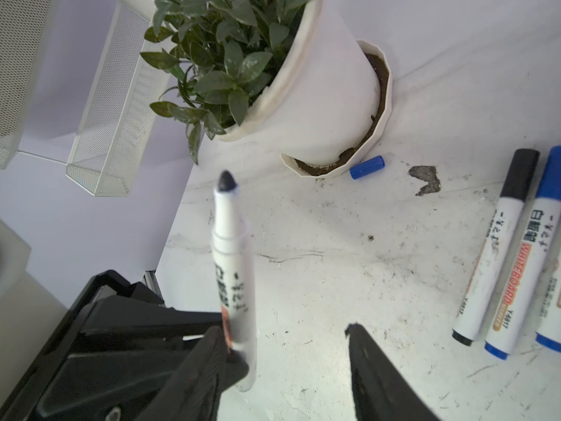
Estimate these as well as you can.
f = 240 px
If a flash went off at the camera, which object would its light reach first, the blue pen cap near (373, 165) or the black cap near (525, 159)?
the black cap
With the camera turning rightward, would whatever is at the centre of the current view leave the shot earlier or later than the black cap near (525, 159)?
earlier
Scanning the image right to left, which of the black cap near (525, 159) or the blue pen cap near (373, 165) would the arm reach last?
the blue pen cap
For a time-of-flight sensor at the lens, would the black cap near (525, 159) or the blue pen cap near (373, 165) return its echo later? Answer the blue pen cap near (373, 165) or the black cap near (525, 159).
the blue pen cap
In the camera's view, would moving the gripper a little to the right bring it sideways nearer to the blue pen cap near (373, 165)?
yes
